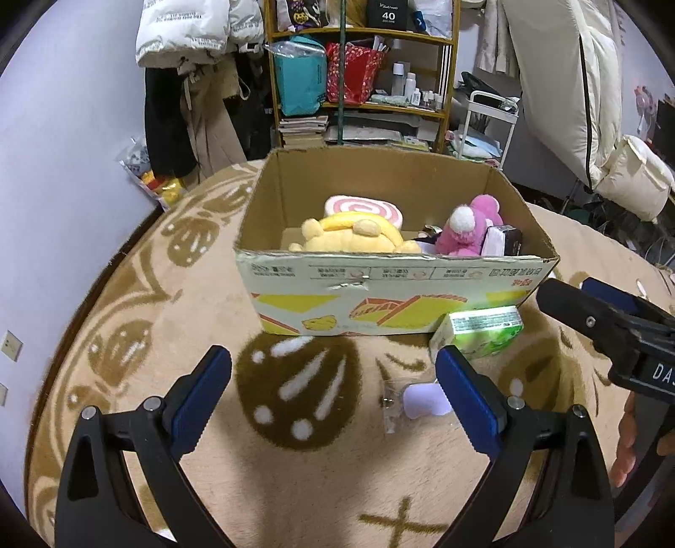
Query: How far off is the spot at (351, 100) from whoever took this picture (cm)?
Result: 82.2 centimeters
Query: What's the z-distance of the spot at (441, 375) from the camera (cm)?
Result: 10.2 centimeters
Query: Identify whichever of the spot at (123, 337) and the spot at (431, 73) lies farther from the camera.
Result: the spot at (431, 73)
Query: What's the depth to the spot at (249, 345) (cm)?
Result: 22.3 centimeters
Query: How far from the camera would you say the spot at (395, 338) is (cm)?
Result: 23.4 centimeters
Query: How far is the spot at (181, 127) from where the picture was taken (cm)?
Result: 73.3 centimeters
